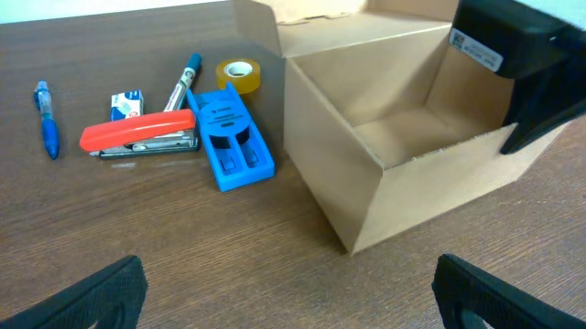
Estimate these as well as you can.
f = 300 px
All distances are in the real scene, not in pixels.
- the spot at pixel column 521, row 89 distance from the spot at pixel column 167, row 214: 28 centimetres
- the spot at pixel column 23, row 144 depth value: 29 centimetres
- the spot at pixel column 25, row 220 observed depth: 24 centimetres
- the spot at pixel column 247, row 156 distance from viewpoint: 28 centimetres
